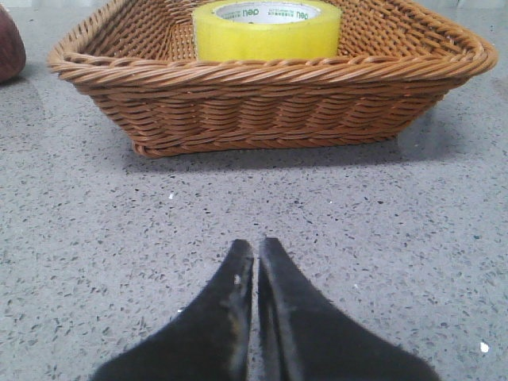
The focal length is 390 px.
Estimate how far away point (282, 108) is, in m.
0.22
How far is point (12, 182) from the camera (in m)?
0.23
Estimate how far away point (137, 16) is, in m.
0.35
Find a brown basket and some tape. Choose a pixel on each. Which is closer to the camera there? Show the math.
Brown basket: at (132, 69), depth ≈ 18.5 cm
Tape: at (233, 29), depth ≈ 25.3 cm
Comparison: 18.5 < 25.3
Answer: brown basket
